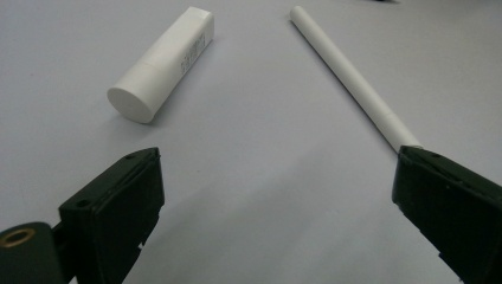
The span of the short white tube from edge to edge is 0.9 inches.
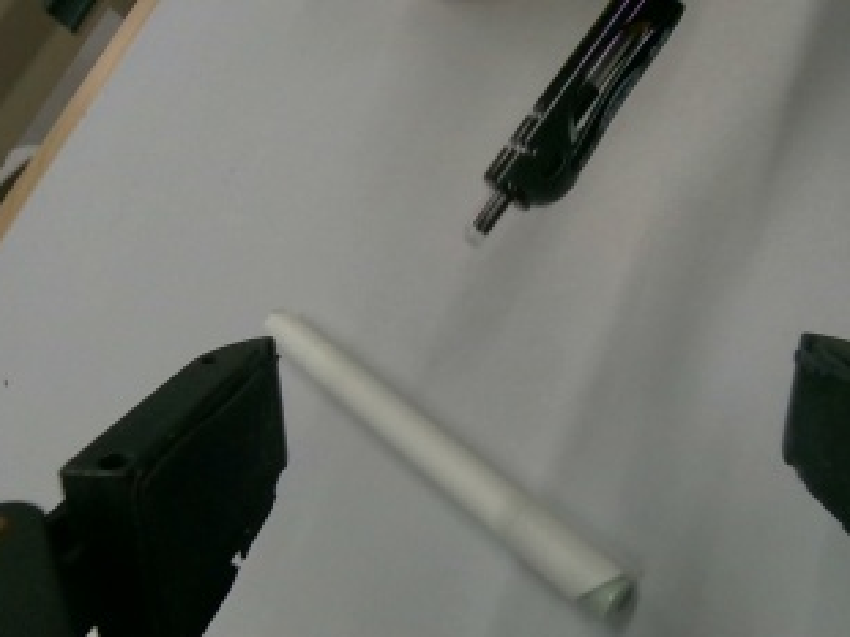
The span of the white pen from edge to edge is 0.5 inches.
